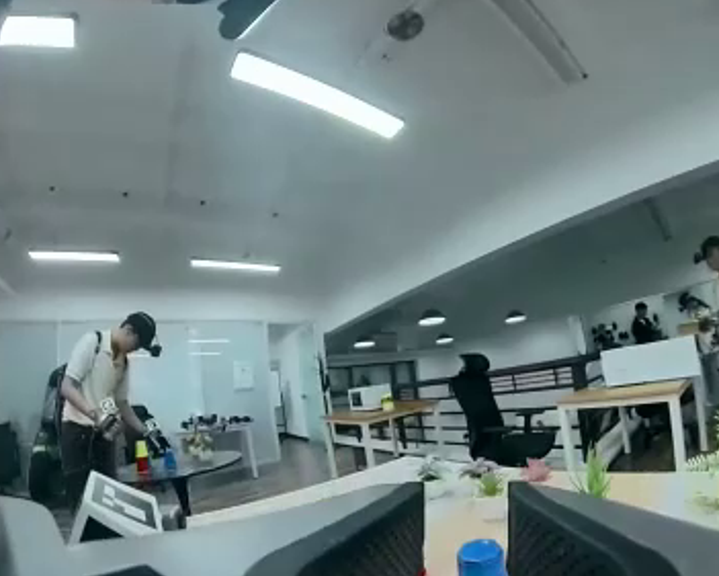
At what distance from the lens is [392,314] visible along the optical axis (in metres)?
6.17

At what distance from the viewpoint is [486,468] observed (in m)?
0.51

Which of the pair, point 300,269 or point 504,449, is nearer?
point 504,449

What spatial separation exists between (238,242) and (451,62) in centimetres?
432.1

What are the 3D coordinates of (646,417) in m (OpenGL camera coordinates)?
(2.673, -1.210, -1.927)

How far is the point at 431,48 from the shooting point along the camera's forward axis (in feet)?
7.77

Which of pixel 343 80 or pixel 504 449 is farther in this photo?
pixel 343 80

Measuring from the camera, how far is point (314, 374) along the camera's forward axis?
5.73 meters

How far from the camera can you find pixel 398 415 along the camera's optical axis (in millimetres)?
2767

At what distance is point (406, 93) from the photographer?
2.86 meters

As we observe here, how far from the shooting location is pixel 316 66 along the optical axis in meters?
2.65

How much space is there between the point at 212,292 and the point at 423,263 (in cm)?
358.9

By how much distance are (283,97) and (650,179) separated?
10.846 ft

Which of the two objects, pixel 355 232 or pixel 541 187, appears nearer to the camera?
pixel 541 187

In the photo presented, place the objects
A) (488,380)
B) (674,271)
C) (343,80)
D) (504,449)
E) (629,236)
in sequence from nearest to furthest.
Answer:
(504,449) → (488,380) → (343,80) → (674,271) → (629,236)

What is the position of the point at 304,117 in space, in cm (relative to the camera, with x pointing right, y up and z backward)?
(-64.5, 176.5, -324.0)

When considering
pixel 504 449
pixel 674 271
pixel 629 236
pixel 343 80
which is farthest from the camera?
pixel 629 236

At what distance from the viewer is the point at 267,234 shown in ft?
17.96

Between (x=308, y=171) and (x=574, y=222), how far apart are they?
319.4cm

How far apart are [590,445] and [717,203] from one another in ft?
17.00

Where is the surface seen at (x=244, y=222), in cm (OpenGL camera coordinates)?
(-181.1, 102.8, -506.1)

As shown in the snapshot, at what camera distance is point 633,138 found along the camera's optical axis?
169.6 centimetres

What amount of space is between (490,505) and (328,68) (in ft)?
10.87
